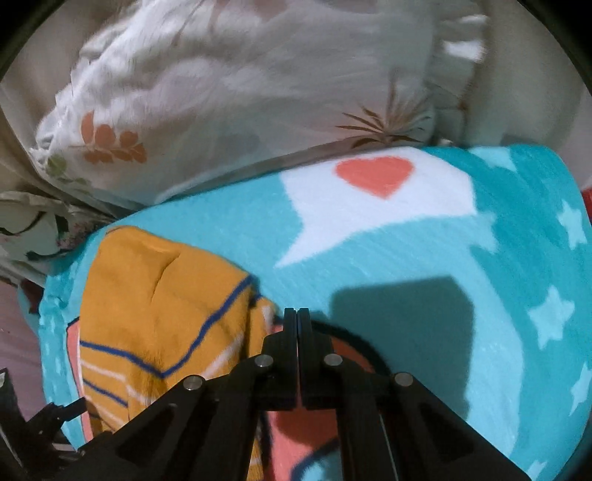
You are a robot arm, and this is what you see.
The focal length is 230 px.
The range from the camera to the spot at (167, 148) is 15.4 centimetres.
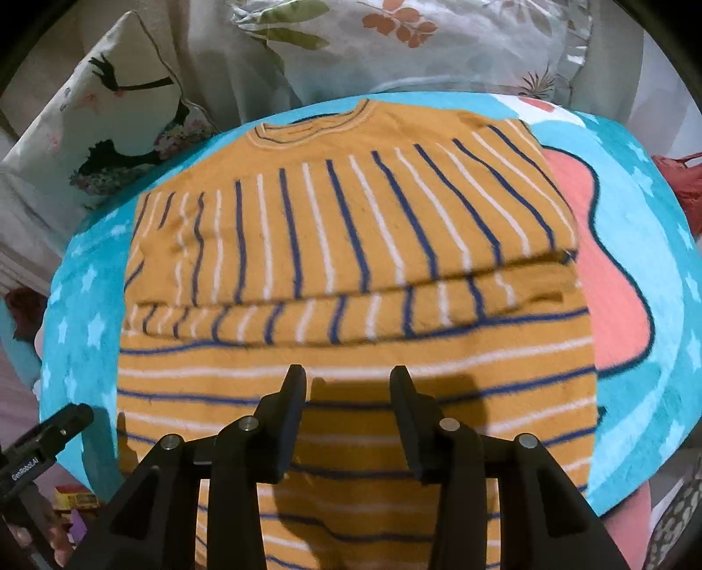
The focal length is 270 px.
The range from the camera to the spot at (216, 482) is 5.1 centimetres.
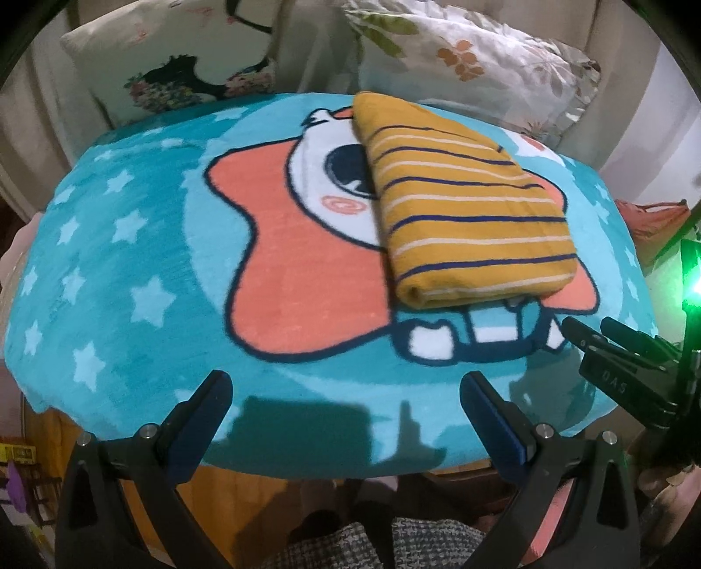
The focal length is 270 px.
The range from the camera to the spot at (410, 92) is 35.1 centimetres.
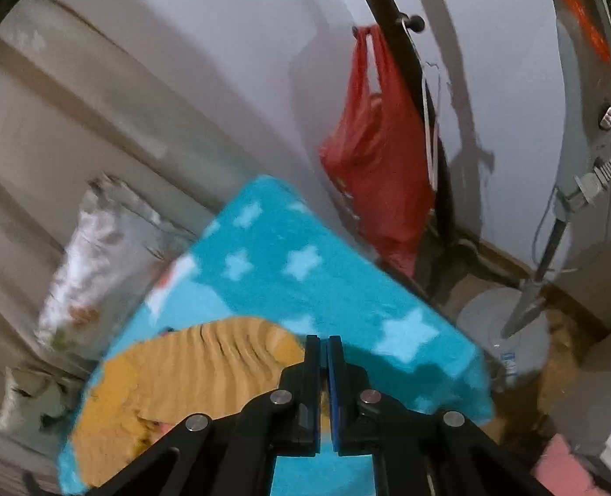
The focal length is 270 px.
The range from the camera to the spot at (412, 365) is 20.4 centimetres.
